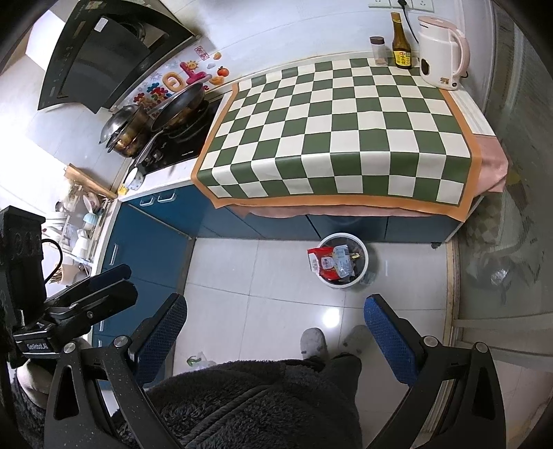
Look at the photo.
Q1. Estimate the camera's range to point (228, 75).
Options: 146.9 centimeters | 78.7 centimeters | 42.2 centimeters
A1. 78.7 centimeters

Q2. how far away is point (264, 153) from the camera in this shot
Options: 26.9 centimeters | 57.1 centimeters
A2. 57.1 centimeters

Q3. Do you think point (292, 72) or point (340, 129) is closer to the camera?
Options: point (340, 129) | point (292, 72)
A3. point (340, 129)

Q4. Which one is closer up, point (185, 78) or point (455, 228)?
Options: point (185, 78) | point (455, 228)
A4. point (455, 228)

